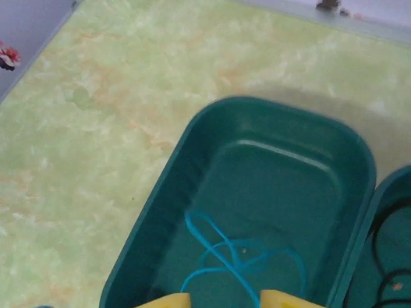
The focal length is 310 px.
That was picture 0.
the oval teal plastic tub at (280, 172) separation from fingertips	23cm
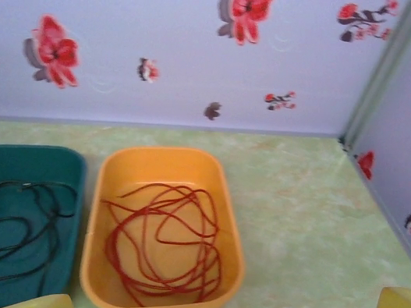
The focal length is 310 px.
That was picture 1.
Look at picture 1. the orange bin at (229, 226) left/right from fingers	Right by 1cm
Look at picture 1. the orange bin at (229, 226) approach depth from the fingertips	24cm
